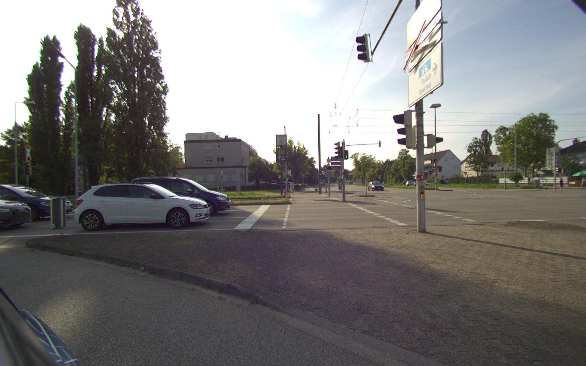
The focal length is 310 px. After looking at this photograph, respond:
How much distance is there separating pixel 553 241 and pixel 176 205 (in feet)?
31.8

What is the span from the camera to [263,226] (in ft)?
32.5

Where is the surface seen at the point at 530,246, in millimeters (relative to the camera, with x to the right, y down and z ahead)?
(4760, 1239, 6227)

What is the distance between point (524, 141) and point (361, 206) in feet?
218

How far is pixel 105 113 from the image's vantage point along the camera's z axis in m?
51.7

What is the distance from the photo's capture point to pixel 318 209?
51.3ft

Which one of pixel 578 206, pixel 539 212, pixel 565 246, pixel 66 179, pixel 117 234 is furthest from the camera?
pixel 66 179

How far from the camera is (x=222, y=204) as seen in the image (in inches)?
507

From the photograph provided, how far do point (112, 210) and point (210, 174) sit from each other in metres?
62.6

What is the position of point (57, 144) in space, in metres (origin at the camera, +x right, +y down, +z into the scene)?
(-39.63, -6.24, 51.18)

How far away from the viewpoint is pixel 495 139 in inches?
2698

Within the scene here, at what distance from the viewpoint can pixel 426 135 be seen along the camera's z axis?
8.02 metres

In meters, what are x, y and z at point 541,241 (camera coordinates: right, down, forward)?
(5.38, 1.23, 6.72)

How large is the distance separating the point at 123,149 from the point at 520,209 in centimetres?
4562

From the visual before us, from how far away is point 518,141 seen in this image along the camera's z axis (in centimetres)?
6410

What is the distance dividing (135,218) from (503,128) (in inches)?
3080

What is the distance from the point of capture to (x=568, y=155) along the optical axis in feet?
186

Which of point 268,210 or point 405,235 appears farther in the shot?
point 268,210

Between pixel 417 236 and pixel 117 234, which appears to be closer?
pixel 417 236

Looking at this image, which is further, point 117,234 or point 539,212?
point 539,212

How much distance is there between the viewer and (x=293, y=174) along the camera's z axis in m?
60.3

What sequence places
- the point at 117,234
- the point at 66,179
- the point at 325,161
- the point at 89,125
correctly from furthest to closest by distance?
the point at 66,179 → the point at 89,125 → the point at 325,161 → the point at 117,234

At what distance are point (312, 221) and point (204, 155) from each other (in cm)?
6469
